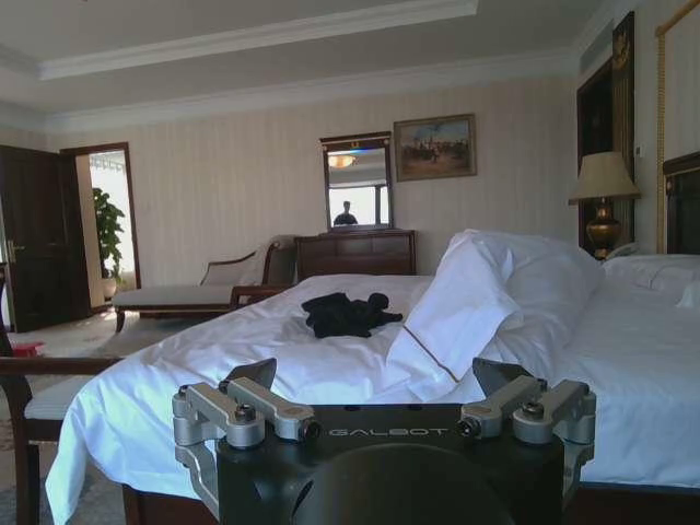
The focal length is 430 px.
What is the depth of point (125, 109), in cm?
488.6
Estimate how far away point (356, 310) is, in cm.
127.7
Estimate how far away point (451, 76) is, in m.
4.203
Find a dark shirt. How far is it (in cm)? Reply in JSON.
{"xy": [343, 219], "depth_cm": 450.8}
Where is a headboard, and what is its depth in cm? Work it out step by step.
Position in the image: (385, 252)
Endpoints: (298, 257), (414, 251)
Size in the image = √((414 - 298)² + (257 - 251)²) = 116 px
True size ≈ 111.9 cm
Distance = focal length · true size / size in the image = 430 · 111.9 / 116 = 414.8 cm
